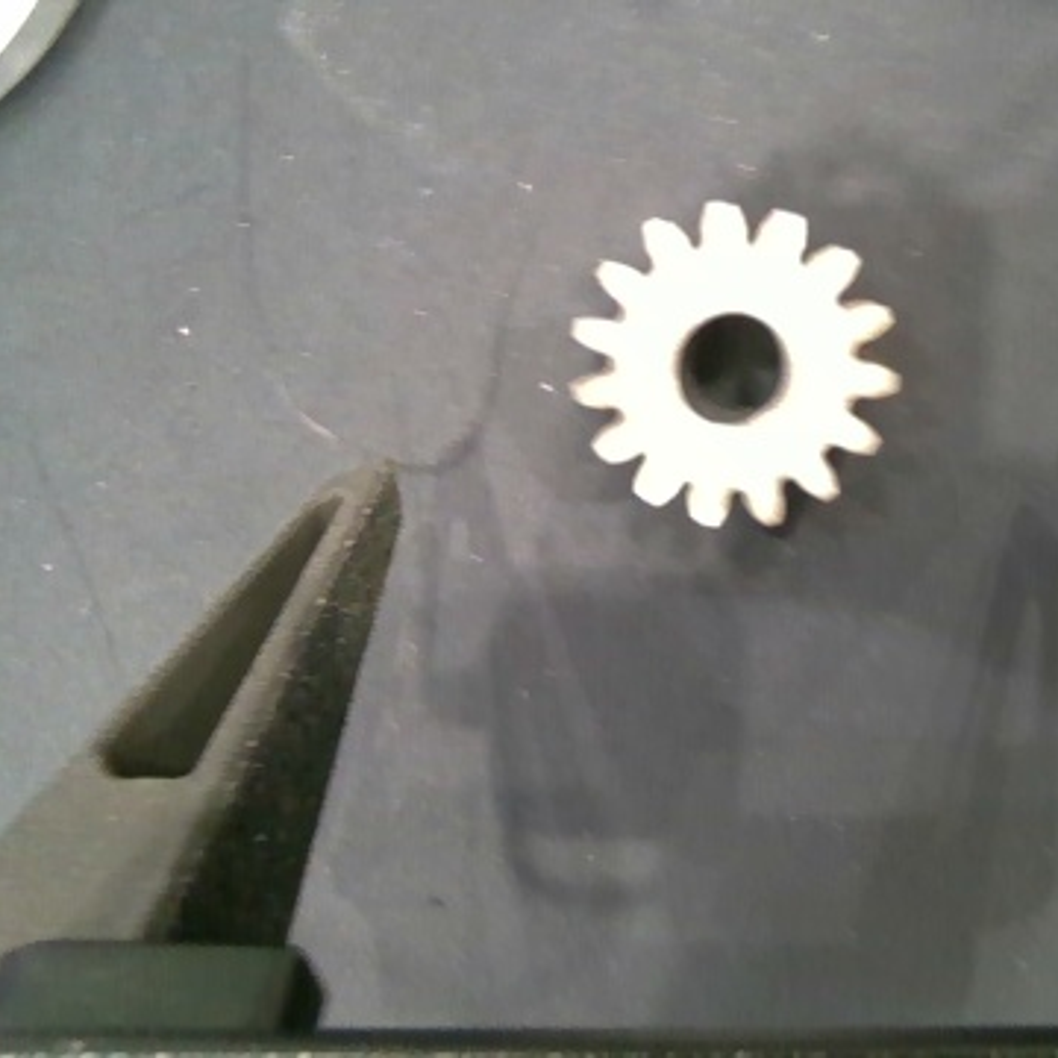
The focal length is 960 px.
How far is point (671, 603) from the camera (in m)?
0.162
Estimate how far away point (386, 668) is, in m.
0.172
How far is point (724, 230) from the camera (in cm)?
12.2
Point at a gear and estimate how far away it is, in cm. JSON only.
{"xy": [724, 298], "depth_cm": 12.4}
